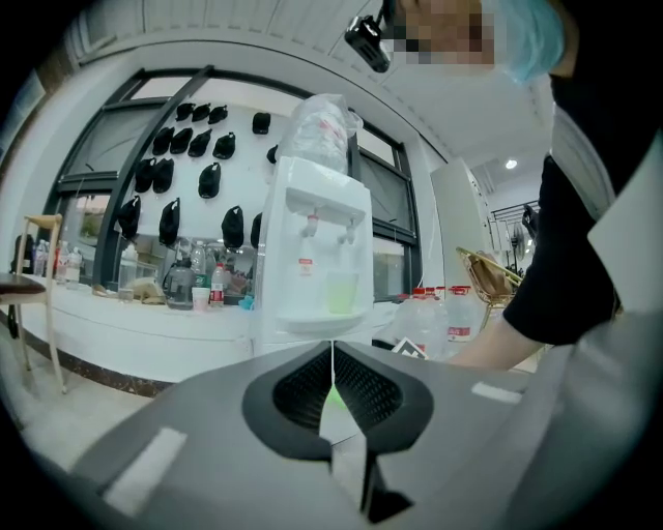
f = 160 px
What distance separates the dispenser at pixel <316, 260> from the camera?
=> 15.2 inches
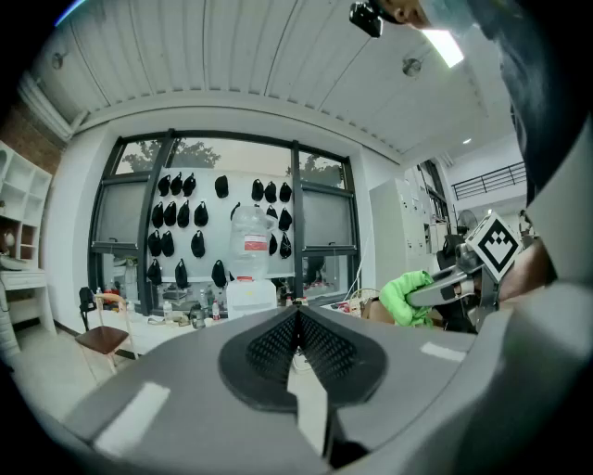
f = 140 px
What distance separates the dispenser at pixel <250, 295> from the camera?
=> 30.3 inches
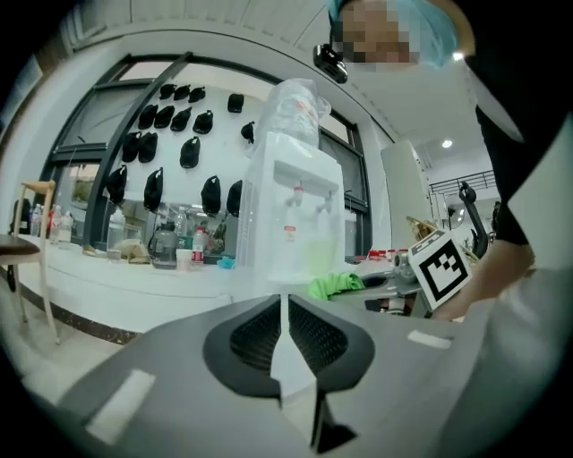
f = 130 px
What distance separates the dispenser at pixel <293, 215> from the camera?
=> 14.4 inches
